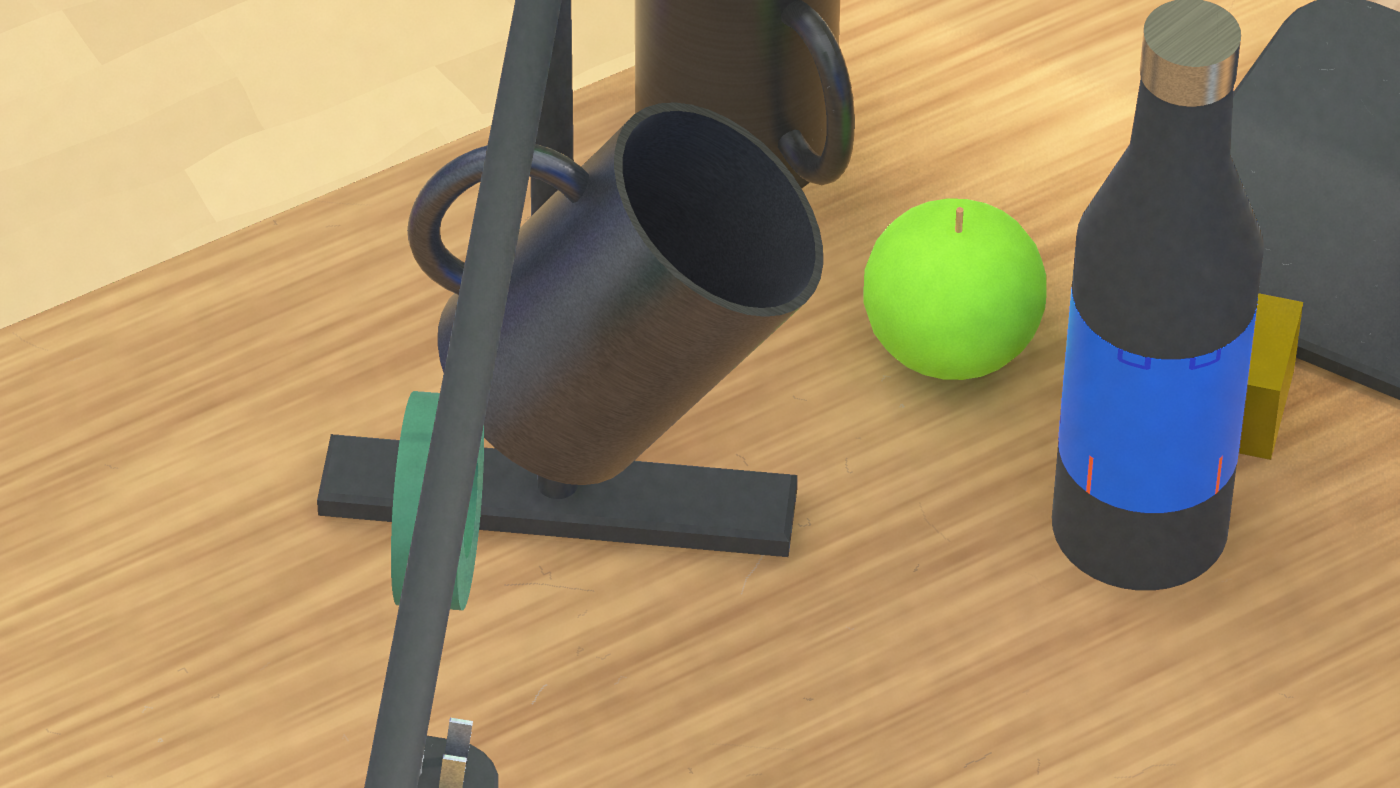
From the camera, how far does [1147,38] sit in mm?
1624

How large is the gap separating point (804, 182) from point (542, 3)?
331mm

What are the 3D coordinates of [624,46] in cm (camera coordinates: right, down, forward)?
(-4.4, -20.2, 308.8)

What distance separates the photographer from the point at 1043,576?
1.782m

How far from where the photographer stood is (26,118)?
119.87 inches

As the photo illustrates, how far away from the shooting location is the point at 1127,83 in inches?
76.35

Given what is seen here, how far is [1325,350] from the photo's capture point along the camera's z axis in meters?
1.837

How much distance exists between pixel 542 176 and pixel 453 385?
0.378 ft

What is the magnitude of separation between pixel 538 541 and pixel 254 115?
129.1 centimetres

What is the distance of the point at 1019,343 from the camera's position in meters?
1.817

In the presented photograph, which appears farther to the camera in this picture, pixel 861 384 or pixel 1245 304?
pixel 861 384

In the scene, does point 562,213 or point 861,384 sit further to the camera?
point 861,384

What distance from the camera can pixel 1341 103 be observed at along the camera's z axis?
1.917m

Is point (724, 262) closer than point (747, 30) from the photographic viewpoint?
Yes

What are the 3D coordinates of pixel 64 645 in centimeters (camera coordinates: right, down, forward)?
(-21.1, 8.3, 175.8)

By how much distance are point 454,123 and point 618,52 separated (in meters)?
0.111

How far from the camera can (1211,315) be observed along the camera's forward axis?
1.680 m
